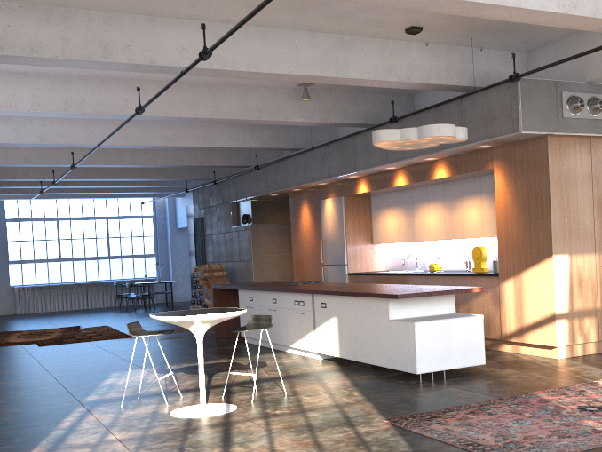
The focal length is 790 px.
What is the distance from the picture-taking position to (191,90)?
38.1 feet

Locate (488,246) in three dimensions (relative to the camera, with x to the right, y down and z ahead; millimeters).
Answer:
(2825, 302, 11642)

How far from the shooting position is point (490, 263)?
457 inches

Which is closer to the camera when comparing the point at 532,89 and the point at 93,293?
the point at 532,89

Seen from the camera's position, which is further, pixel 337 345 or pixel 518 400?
pixel 337 345

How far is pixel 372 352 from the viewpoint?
9.06m

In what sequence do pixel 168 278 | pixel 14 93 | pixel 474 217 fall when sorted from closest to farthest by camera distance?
1. pixel 14 93
2. pixel 474 217
3. pixel 168 278

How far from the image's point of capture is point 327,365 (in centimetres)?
998

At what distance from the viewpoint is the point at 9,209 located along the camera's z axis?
25.8m

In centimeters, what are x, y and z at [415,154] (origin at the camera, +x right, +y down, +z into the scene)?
(161, -102, 1111)

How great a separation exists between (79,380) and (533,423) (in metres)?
6.18

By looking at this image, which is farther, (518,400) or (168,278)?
(168,278)

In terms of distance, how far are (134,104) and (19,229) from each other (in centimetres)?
1614

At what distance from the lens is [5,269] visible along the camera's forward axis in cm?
2558

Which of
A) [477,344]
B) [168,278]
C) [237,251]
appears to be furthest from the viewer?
[168,278]

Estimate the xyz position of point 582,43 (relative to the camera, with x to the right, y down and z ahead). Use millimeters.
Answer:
(3425, -2228, 9452)

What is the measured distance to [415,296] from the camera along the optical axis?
832 centimetres

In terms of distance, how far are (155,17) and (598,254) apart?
583 centimetres

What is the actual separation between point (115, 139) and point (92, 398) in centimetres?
635

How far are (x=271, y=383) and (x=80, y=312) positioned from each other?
56.0ft

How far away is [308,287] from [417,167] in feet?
8.39

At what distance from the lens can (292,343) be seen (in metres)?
11.3

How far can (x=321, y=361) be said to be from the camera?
1034 centimetres
